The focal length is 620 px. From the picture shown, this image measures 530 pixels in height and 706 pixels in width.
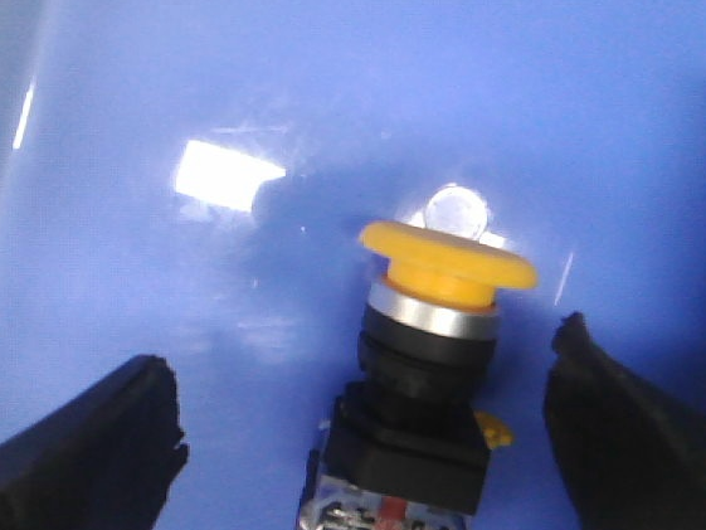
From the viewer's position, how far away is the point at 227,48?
146 mm

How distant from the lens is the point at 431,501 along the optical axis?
0.129 m

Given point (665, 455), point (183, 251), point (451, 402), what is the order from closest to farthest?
point (665, 455) → point (451, 402) → point (183, 251)

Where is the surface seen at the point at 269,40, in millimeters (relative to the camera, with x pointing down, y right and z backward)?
(-53, -20, -146)

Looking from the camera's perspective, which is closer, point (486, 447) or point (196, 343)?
point (486, 447)

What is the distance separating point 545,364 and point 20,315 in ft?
0.418

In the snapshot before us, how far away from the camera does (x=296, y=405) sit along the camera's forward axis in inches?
6.07

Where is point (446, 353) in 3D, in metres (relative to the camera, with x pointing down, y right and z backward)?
(0.018, 0.019, -0.125)

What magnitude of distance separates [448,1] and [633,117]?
0.052 m

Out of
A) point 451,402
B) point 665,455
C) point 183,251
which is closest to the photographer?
point 665,455

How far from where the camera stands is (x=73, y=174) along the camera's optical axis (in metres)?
0.148

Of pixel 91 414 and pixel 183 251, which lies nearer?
pixel 91 414

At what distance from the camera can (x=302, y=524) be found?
13.2 cm

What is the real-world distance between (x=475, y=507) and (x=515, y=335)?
43 millimetres

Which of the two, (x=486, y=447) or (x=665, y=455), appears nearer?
(x=665, y=455)

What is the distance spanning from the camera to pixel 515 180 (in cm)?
14.8

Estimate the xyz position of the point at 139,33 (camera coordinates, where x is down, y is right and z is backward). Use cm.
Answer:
(-5.4, -5.0, -14.6)

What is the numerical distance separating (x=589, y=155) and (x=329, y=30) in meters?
0.068

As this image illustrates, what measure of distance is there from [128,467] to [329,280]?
0.069 meters

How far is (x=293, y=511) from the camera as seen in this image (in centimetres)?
15.6

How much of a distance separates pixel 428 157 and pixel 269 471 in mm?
86

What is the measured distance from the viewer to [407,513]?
131mm

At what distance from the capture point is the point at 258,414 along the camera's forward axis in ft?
0.506
